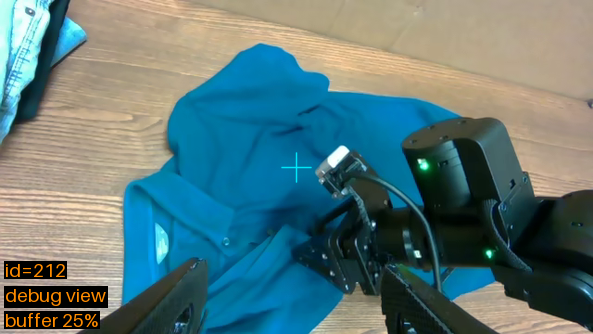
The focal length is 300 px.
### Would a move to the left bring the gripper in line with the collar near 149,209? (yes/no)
yes

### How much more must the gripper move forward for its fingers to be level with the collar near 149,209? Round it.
~24 cm

